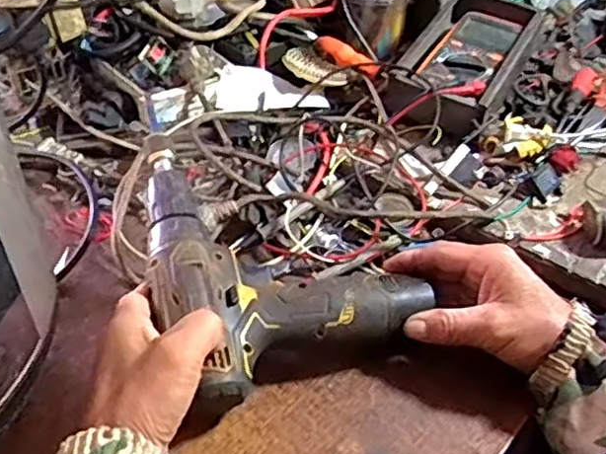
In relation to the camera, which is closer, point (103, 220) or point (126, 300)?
point (126, 300)

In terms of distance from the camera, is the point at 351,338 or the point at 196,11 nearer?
the point at 351,338

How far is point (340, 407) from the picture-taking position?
18.22 inches

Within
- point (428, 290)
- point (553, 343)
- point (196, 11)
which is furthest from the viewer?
point (196, 11)

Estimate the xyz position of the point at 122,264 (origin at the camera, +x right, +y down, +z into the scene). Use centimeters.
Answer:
(-14.6, 3.0, 55.2)

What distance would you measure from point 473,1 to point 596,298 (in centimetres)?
45.1

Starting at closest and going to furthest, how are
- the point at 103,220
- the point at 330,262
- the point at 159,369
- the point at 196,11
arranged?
1. the point at 159,369
2. the point at 330,262
3. the point at 103,220
4. the point at 196,11

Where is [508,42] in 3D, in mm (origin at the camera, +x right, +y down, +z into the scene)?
(240, -214, 749)

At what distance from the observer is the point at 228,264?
1.568ft

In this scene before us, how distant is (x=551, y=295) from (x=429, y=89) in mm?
282

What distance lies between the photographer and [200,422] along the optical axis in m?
0.447

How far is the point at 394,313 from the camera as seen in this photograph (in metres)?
0.472

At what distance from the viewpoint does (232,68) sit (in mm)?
740

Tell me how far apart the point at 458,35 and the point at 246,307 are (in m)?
0.463

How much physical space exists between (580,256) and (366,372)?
0.213 meters

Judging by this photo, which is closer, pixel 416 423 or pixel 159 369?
pixel 159 369

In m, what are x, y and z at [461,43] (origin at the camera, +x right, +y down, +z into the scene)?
(0.182, -0.211, 0.744)

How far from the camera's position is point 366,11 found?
0.849 m

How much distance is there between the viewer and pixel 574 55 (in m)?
0.906

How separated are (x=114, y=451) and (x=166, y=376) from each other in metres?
0.044

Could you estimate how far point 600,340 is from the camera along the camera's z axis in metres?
0.432

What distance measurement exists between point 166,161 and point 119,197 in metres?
0.099

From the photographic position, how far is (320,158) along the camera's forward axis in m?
0.665
